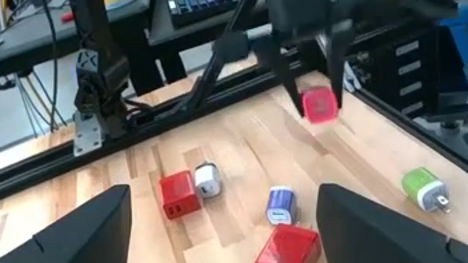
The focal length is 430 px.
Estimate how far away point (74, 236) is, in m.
0.075
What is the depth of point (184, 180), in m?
0.566
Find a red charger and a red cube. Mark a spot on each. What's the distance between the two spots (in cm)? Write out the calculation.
Red charger: at (286, 260), depth: about 41.0 cm
Red cube: at (182, 204), depth: about 54.5 cm
Difference across the image: about 10.5 cm
Depth difference = 54.5 - 41.0 = 13.5 cm
Distance = sqrt(difference across the image^2 + depth difference^2) = sqrt(10.5^2 + 13.5^2) = 17.1 cm
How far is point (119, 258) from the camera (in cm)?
9.2
